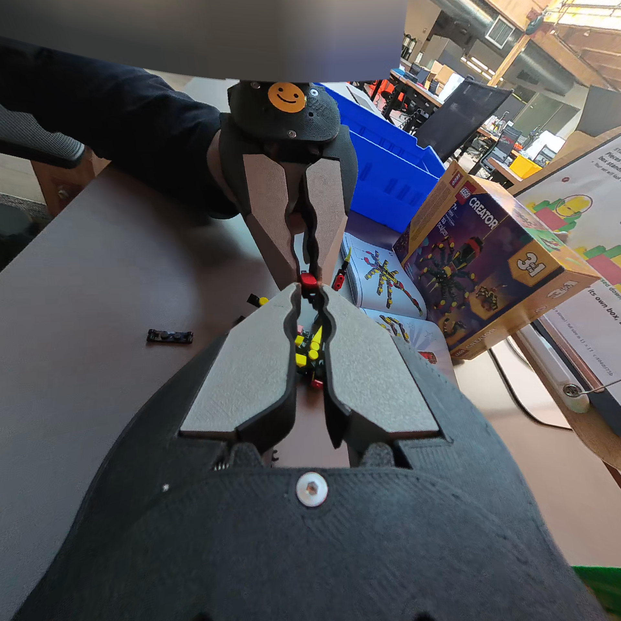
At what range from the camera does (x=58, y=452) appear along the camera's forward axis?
13.2 cm

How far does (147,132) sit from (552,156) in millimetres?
4977

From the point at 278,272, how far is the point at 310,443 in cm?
12.2

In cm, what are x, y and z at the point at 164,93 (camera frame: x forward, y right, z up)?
(24.0, -13.4, 20.0)

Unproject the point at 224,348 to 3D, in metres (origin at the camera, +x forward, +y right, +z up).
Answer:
(0.089, -0.029, -0.013)

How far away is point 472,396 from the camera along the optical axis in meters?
0.281

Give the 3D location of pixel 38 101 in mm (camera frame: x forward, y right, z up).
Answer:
(245, -256, 197)

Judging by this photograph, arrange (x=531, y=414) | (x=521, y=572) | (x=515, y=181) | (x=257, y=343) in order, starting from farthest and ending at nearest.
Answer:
(x=515, y=181) → (x=531, y=414) → (x=257, y=343) → (x=521, y=572)

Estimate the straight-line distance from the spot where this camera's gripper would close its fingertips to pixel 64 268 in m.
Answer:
0.184

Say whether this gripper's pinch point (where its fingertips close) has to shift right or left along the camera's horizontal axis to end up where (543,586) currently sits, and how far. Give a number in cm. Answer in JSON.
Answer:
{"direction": "right", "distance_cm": 3.5}

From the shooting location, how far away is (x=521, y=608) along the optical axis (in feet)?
0.122

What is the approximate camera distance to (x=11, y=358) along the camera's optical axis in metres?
0.147

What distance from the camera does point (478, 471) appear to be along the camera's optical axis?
5.6 centimetres

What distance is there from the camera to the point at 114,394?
15.6 cm

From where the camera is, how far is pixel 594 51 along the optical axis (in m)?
4.795

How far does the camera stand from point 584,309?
25.8cm

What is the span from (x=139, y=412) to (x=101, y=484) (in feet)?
0.056

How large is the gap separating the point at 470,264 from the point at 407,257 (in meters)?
0.111

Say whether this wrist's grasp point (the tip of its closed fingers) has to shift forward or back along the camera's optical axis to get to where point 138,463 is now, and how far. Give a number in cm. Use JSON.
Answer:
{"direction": "back", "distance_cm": 9.5}

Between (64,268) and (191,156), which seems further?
(191,156)

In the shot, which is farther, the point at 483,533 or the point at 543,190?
the point at 543,190

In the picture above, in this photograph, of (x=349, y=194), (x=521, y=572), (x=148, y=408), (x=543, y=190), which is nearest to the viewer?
(x=521, y=572)

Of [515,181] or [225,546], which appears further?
[515,181]

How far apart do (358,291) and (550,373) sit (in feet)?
0.637

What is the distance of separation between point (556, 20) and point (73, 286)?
8.654 meters

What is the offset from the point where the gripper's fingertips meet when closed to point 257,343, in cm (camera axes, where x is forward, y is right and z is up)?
(-6.1, -1.8, -2.5)

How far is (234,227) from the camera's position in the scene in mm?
295
